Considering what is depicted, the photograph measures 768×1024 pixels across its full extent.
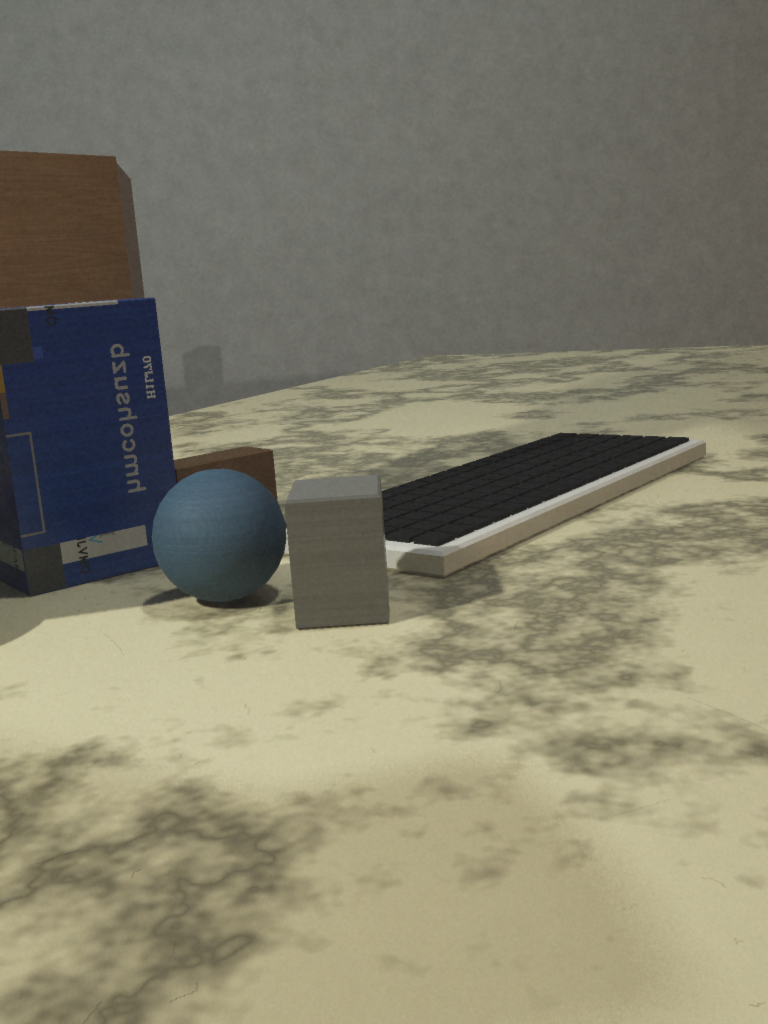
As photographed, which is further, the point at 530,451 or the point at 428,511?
the point at 530,451

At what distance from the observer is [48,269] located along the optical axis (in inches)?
54.22

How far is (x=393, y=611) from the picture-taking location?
503 millimetres

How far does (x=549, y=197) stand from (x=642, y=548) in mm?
3721

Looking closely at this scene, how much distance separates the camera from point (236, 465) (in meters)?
0.655

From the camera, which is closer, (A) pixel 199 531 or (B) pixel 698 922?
(B) pixel 698 922

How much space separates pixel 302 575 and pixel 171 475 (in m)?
0.167

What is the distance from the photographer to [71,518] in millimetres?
580

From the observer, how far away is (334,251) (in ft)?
13.078

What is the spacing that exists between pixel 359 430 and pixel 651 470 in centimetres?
42.0

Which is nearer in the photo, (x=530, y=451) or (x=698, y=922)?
(x=698, y=922)

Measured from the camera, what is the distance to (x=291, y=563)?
478 millimetres

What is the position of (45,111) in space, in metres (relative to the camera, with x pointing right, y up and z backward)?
(-1.188, 1.405, -3.743)

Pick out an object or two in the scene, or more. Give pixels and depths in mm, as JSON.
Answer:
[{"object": "keyboard", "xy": [517, 496], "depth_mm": 659}, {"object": "block", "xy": [337, 552], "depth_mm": 477}]

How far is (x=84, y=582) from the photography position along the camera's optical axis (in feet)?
1.935

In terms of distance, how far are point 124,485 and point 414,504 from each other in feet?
0.568

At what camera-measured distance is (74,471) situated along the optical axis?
0.578 meters

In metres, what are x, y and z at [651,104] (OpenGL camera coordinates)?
(1.015, 1.546, -4.048)
